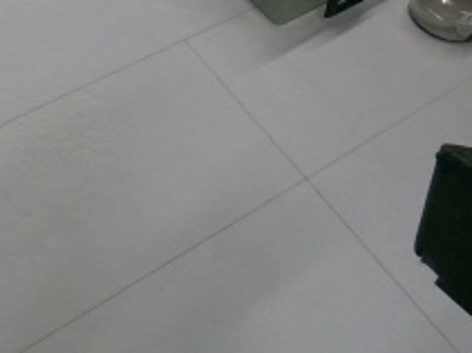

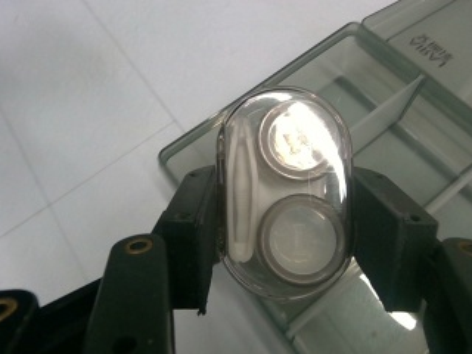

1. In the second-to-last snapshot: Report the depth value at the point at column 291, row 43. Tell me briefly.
Its depth is about 25.0 centimeters.
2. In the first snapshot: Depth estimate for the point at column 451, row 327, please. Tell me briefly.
About 18.9 centimeters.
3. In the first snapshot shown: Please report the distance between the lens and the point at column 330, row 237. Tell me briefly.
The point at column 330, row 237 sits about 20.0 centimeters away.
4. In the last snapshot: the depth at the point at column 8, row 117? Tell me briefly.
Depth: 22.9 centimeters.
